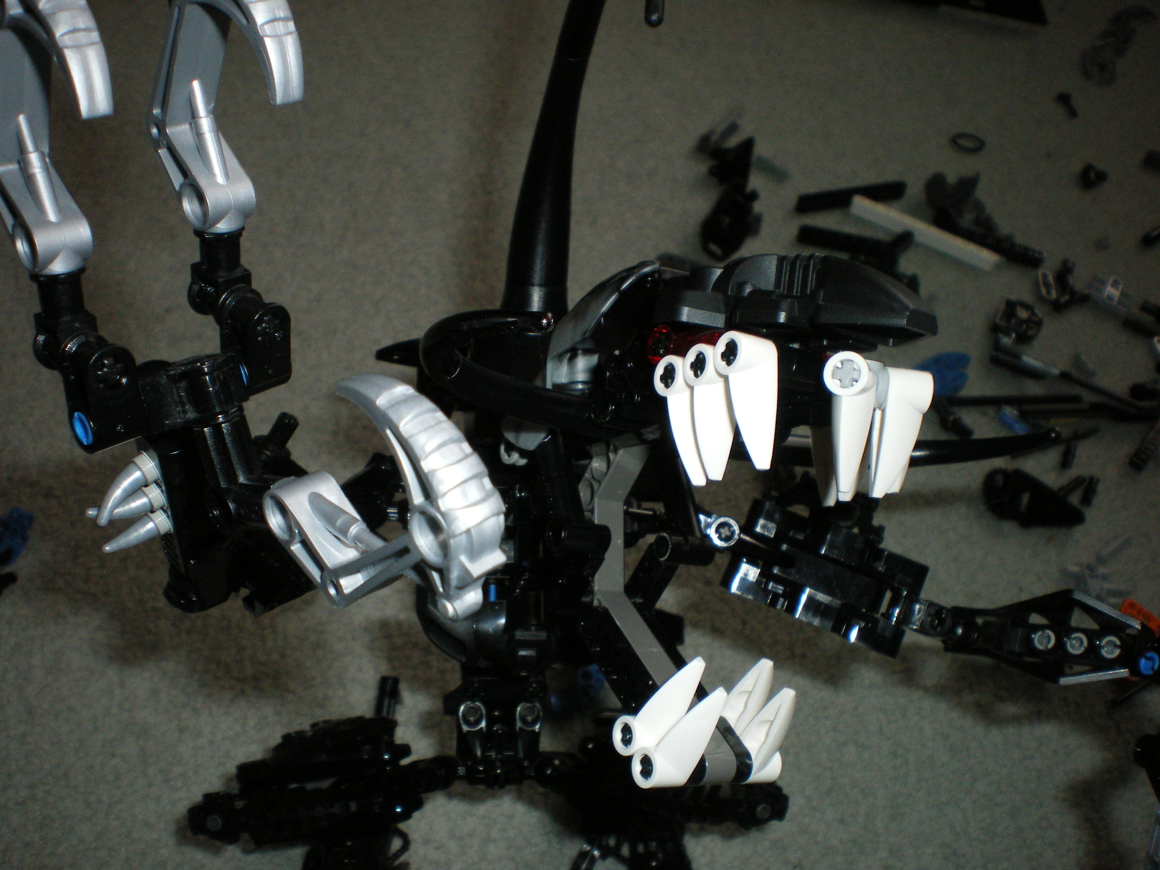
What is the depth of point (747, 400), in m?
0.204
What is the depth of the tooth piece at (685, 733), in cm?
22.0
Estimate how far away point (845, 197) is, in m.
0.715
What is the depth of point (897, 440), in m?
0.199
